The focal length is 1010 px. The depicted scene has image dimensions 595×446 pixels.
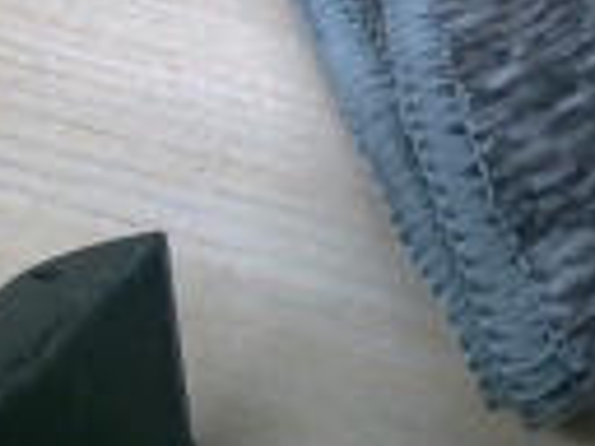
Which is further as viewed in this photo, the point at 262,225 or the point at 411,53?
the point at 262,225

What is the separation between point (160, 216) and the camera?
0.118 meters

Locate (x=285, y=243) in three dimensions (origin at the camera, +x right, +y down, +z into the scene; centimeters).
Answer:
(-0.1, 0.2, 11.2)

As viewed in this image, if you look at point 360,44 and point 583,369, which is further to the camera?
point 360,44

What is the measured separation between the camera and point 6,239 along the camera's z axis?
0.395ft

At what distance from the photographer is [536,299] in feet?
0.271

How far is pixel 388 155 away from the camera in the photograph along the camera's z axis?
0.302ft

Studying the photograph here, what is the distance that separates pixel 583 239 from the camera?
82mm

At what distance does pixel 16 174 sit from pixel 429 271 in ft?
0.183

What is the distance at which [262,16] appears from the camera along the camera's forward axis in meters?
0.128

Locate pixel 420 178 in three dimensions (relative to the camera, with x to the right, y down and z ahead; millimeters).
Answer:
(11, -4, 89)

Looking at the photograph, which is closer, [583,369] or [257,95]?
[583,369]

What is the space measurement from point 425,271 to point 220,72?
1.84 inches

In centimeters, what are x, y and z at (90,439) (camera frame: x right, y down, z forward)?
(-1.3, 1.5, 7.5)

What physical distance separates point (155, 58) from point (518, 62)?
5.5cm

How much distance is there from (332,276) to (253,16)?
37mm

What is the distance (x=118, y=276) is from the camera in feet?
0.256

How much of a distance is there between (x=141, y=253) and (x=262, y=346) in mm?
29

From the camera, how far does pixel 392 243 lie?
10.9cm

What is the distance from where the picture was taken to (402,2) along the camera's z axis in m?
0.095

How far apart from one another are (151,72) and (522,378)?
0.064m
